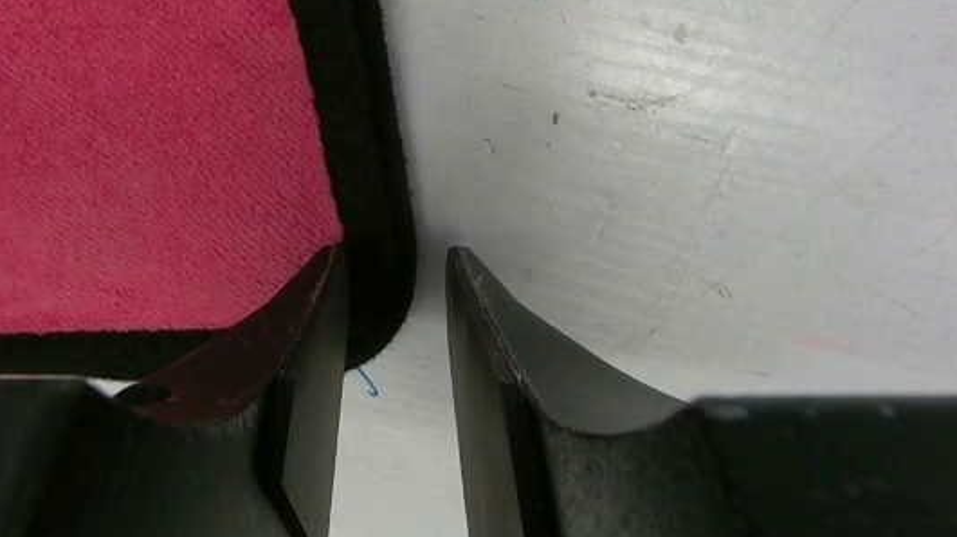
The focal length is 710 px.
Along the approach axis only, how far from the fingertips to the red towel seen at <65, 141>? 1.7 centimetres
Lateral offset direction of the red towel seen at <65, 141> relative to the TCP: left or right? left
